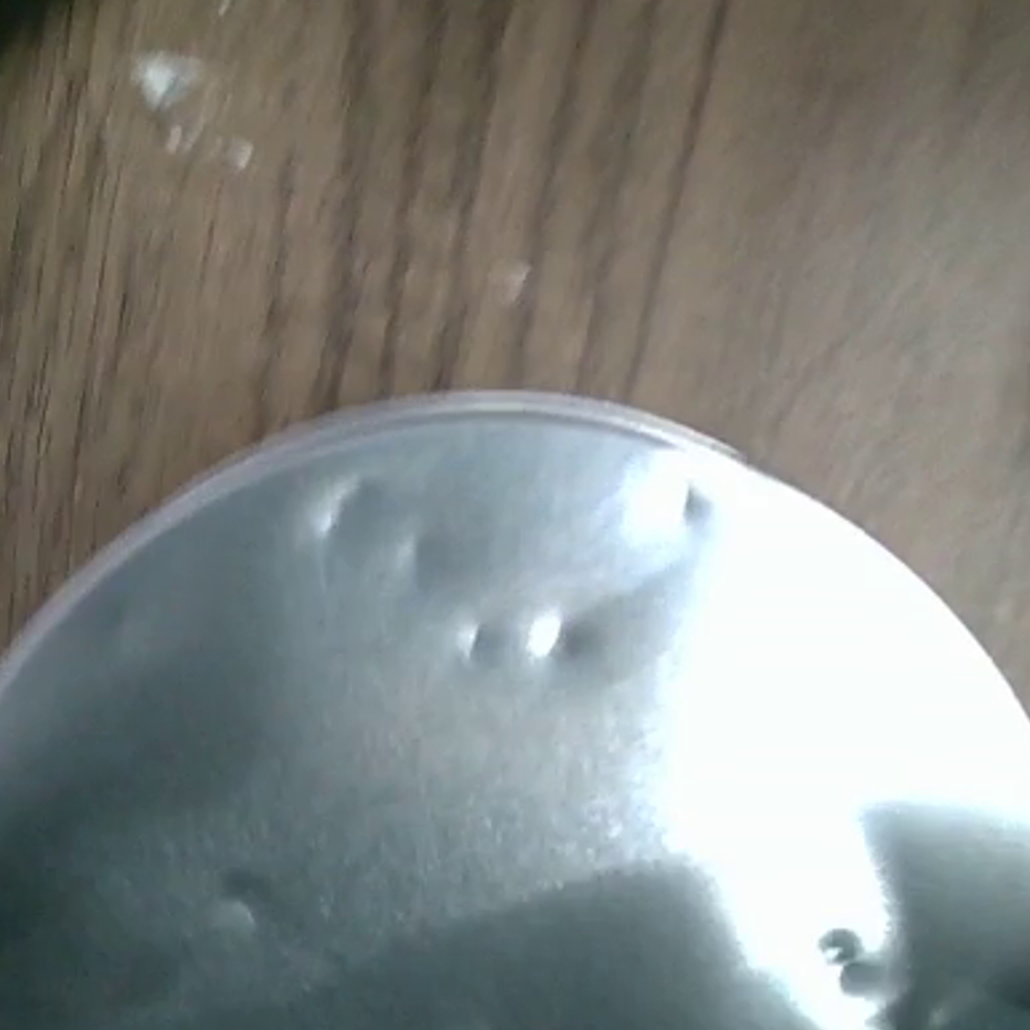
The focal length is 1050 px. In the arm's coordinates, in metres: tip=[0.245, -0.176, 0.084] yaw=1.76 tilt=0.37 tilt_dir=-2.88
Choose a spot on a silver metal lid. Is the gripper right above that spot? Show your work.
Silver metal lid: at (489, 775)
Spot straight below the gripper: (497, 897)
Gap right in the picture: about 0.000 m
Gap up in the picture: about 0.018 m
Picture right, in the arm's axes = (cos(yaw), sin(yaw)) = (cos(1.76), sin(1.76)) = (-0.188, 0.982)
Picture up, in the arm's axes = (-sin(yaw), cos(yaw)) = (-0.982, -0.188)
Move = gap right * picture right + gap up * picture up = 0.000 * (-0.188, 0.982) + 0.018 * (-0.982, -0.188) = (-0.018, -0.003) m
Goal = tip + move = (0.245, -0.176) + (-0.018, -0.003) = (0.227, -0.179) m
Distance to move = sqrt((-0.018)^2 + (-0.003)^2) = 0.018 m
Lined up (within 0.02 m)? 0.018 < 0.02, so yes
